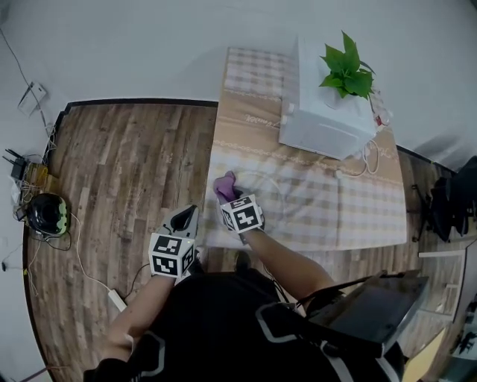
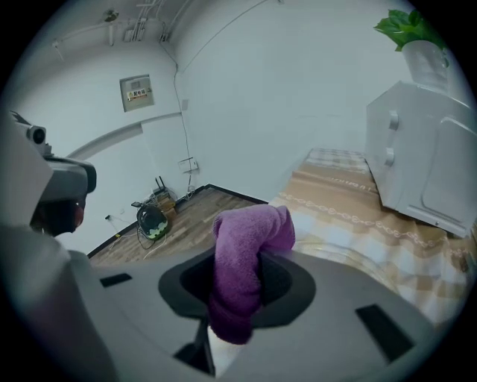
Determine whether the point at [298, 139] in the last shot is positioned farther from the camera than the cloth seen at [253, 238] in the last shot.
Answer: Yep.
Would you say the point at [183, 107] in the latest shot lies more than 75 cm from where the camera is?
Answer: Yep.
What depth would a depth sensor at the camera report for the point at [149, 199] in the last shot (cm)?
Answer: 139.3 cm.
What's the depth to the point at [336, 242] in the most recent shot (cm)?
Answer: 13.3 cm.
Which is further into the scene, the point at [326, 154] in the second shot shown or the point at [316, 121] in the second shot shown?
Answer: The point at [316, 121] in the second shot shown.
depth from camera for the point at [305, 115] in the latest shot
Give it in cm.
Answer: 66.7 cm.
